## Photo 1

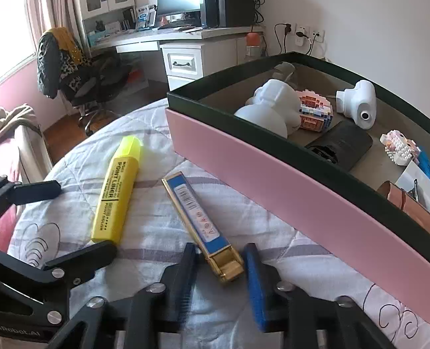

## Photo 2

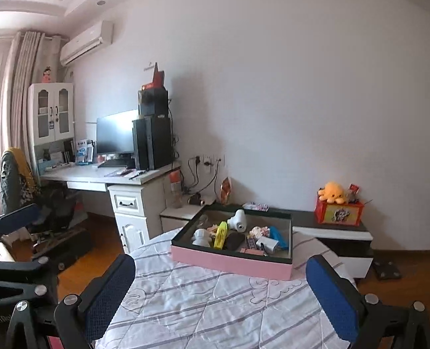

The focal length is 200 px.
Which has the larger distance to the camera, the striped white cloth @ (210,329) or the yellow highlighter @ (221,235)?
The farther one is the yellow highlighter.
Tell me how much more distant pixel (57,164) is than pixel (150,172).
Roughly 530 millimetres farther from the camera.
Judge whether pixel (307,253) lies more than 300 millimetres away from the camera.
yes
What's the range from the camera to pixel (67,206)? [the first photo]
Approximately 142 millimetres.
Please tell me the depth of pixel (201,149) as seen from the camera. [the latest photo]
Pixel (201,149) sits about 1578 millimetres away.
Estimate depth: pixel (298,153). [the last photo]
Approximately 1370 millimetres.
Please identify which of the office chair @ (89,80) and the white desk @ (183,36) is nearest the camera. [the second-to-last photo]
The white desk is closer.
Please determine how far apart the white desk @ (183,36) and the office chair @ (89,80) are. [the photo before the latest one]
Around 1011 millimetres.
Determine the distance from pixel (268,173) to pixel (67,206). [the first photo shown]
Roughly 163 millimetres in a straight line.
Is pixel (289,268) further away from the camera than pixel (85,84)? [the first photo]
no
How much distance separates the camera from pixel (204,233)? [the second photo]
Roughly 488 millimetres from the viewpoint.
